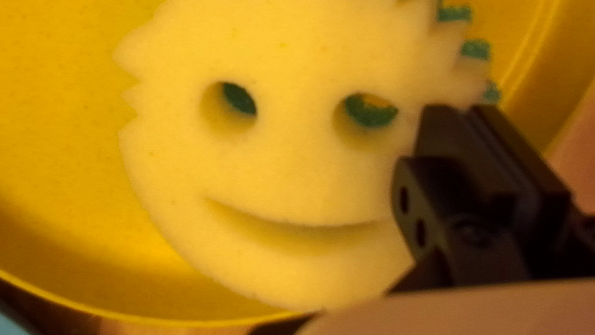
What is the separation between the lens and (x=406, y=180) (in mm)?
146

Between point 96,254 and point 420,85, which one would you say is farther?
point 96,254

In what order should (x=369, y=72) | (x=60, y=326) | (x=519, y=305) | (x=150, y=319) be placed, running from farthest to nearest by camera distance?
(x=60, y=326) > (x=150, y=319) > (x=369, y=72) > (x=519, y=305)

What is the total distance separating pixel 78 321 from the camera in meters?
0.242

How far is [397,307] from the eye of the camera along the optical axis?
80mm

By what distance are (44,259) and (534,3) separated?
19.1cm

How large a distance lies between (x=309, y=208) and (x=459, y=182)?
4.1cm

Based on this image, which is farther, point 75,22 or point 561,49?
point 561,49

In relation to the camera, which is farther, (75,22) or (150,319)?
(150,319)

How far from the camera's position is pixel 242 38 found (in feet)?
0.496

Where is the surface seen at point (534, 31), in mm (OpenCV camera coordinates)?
(82, -47, 239)

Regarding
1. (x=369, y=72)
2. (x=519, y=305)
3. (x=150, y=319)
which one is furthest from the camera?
(x=150, y=319)

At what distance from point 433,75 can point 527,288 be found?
0.260 feet

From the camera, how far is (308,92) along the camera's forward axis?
154 mm

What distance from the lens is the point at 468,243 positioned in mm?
115

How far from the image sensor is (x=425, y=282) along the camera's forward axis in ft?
0.363

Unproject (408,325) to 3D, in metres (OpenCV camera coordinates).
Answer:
(0.013, 0.018, 0.078)

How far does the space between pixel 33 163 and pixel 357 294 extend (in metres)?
0.115

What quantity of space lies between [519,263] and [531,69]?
0.486ft

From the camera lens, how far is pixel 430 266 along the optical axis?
0.115 m

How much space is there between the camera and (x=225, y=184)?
0.535 ft

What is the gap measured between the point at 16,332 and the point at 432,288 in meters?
0.156

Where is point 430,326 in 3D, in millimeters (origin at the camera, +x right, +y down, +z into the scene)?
(15, 18, 78)
